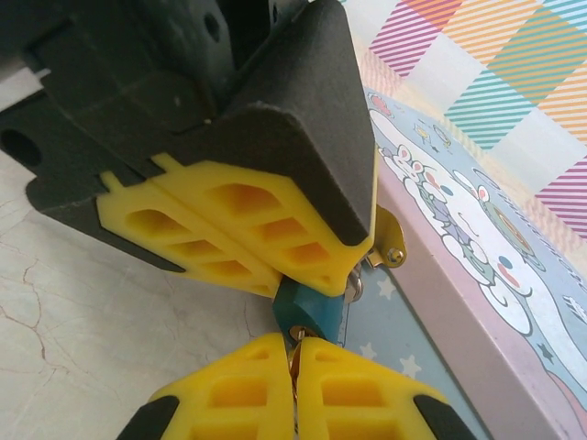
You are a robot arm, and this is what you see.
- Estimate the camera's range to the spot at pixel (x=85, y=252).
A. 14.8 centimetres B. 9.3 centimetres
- A
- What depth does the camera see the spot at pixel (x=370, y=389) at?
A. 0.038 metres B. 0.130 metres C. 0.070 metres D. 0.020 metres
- C
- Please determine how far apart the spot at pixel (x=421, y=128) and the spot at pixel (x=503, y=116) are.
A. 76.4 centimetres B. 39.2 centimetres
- B
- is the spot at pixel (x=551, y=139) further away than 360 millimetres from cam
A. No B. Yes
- B
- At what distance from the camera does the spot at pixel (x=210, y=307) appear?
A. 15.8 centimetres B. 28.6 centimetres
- A
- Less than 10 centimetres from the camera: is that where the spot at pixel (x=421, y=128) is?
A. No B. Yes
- A
